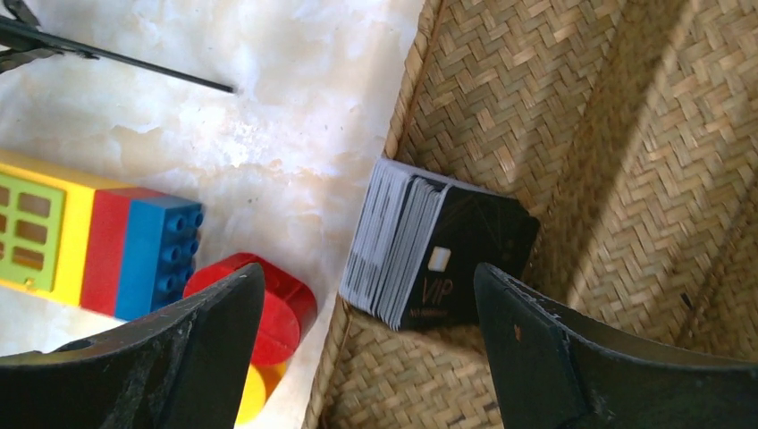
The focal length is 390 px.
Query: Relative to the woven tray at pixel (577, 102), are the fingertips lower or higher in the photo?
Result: lower
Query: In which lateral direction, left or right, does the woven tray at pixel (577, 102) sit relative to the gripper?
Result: right
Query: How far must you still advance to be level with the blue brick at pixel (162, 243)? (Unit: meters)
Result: ~0.033 meters
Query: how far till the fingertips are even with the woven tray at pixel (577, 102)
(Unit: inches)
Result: ~3.3 inches
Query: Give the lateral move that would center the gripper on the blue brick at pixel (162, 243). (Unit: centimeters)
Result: left 10.4 centimeters
